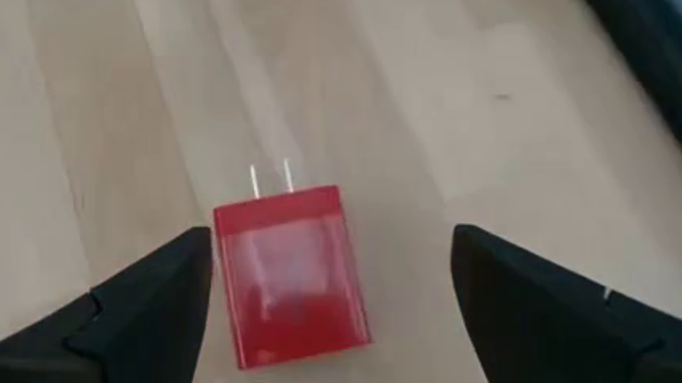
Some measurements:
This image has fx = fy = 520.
I need to know: is pixel 297,55 over 100 millimeters from the camera? (Y/N)
Y
how far apart the red plug near 289,275 and pixel 222,182
approx. 56 millimeters
What's the depth of the red plug near 289,275 in this frame?
approx. 178 millimeters
I'd like to know how much farther pixel 187,149 is than pixel 558,337 from where the camera is.
approx. 139 millimeters
Estimate the camera's range to pixel 194,286.
approx. 89 millimeters
Say the depth of pixel 87,64.
approx. 222 millimeters
